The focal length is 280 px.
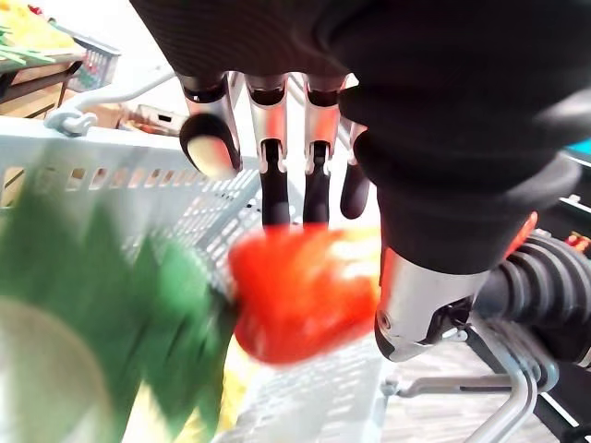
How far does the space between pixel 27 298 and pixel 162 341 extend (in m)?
0.070

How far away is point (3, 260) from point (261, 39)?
0.521ft

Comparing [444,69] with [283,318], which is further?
[283,318]

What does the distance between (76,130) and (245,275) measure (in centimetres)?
11.2

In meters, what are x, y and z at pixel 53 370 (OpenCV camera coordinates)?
(-0.133, 0.075, 0.148)

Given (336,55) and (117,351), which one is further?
(117,351)

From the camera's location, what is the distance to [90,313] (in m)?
0.161

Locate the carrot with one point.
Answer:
[304,295]

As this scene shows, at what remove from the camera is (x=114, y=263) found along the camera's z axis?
0.172 m

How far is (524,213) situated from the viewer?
0.204ft

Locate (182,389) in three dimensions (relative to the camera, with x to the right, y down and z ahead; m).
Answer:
(-0.075, 0.098, 0.173)

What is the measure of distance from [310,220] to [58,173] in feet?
0.452

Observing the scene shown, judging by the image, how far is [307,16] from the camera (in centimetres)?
5.6

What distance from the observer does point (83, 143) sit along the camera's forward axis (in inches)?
5.77

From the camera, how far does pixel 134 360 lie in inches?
6.63

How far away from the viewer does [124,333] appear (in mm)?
167

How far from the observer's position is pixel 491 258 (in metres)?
0.077
